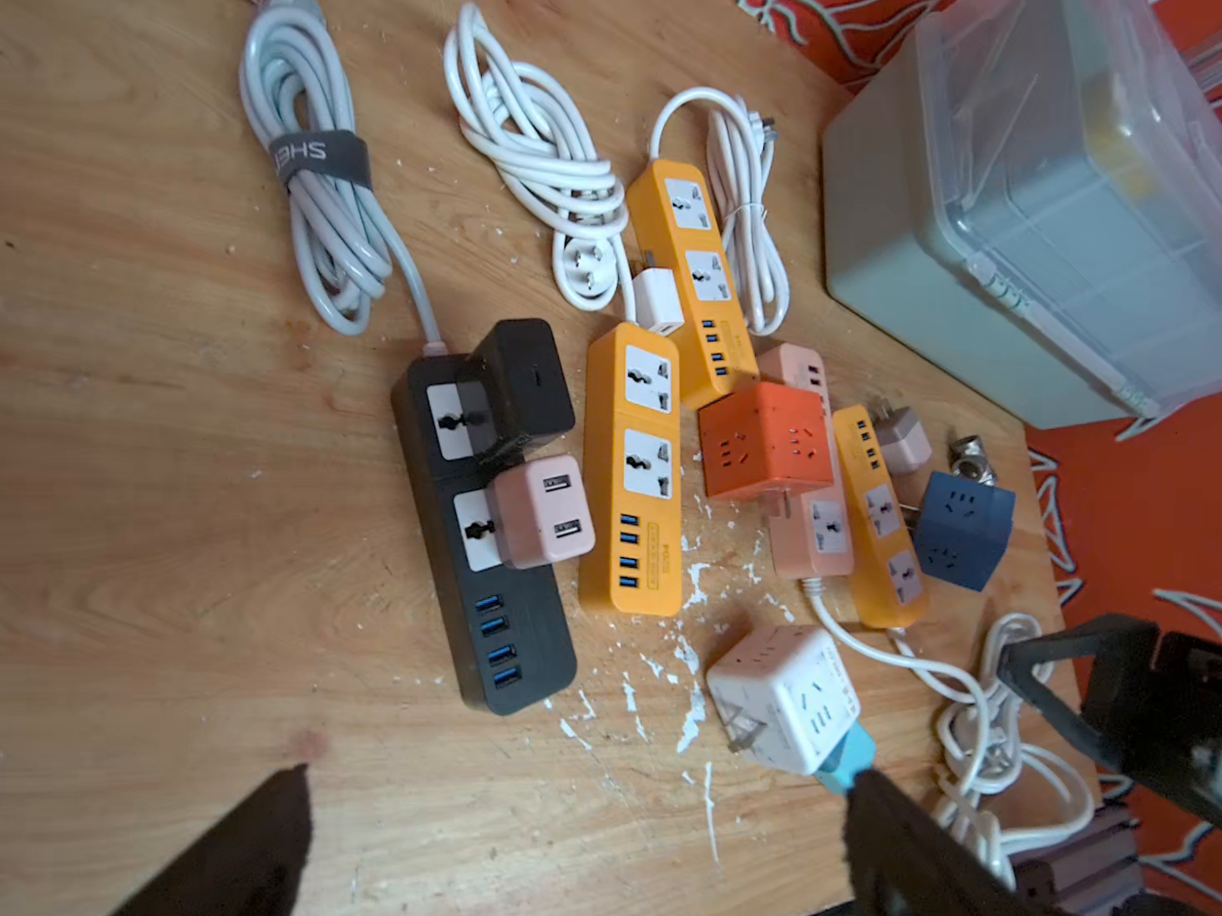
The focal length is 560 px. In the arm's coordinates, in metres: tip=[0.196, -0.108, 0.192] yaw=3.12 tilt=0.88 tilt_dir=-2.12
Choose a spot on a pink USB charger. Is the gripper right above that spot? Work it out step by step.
Pink USB charger: pixel (545, 512)
Where the gripper would land: (352, 699)
Offset right in the picture ≈ 0.053 m
Offset up in the picture ≈ 0.070 m
Picture right, in the arm's axes = (cos(yaw), sin(yaw)) = (cos(3.12), sin(3.12)) = (-1.000, 0.022)
Picture up, in the arm's axes = (-sin(yaw), cos(yaw)) = (-0.022, -1.000)
Move = offset right · picture right + offset up · picture up = 0.053 · (-1.000, 0.022) + 0.070 · (-0.022, -1.000) = (-0.055, -0.069) m
Goal = tip + move = (0.196, -0.108) + (-0.055, -0.069) = (0.141, -0.177) m
Length of the move = √((-0.055)² + (-0.069)²) = 0.088 m
Lined up (within 0.02 m)? 0.088 ≥ 0.02, so no
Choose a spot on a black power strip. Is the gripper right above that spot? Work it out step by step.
Black power strip: pixel (495, 635)
Where the gripper would land: (352, 699)
Offset right in the picture ≈ 0.052 m
Offset up in the picture ≈ 0.025 m
Picture right, in the arm's axes = (cos(yaw), sin(yaw)) = (cos(3.12), sin(3.12)) = (-1.000, 0.022)
Picture up, in the arm's axes = (-sin(yaw), cos(yaw)) = (-0.022, -1.000)
Move = offset right · picture right + offset up · picture up = 0.052 · (-1.000, 0.022) + 0.025 · (-0.022, -1.000) = (-0.053, -0.024) m
Goal = tip + move = (0.196, -0.108) + (-0.053, -0.024) = (0.143, -0.132) m
Length of the move = √((-0.053)² + (-0.024)²) = 0.058 m
Lined up (within 0.02 m)? 0.058 ≥ 0.02, so no
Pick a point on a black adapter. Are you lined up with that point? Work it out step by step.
Black adapter: pixel (522, 392)
Where the gripper would land: (352, 699)
Offset right in the picture ≈ 0.041 m
Offset up in the picture ≈ 0.116 m
Picture right, in the arm's axes = (cos(yaw), sin(yaw)) = (cos(3.12), sin(3.12)) = (-1.000, 0.022)
Picture up, in the arm's axes = (-sin(yaw), cos(yaw)) = (-0.022, -1.000)
Move = offset right · picture right + offset up · picture up = 0.041 · (-1.000, 0.022) + 0.116 · (-0.022, -1.000) = (-0.044, -0.115) m
Goal = tip + move = (0.196, -0.108) + (-0.044, -0.115) = (0.152, -0.223) m
Length of the move = √((-0.044)² + (-0.115)²) = 0.123 m
Lined up (within 0.02 m)? 0.123 ≥ 0.02, so no
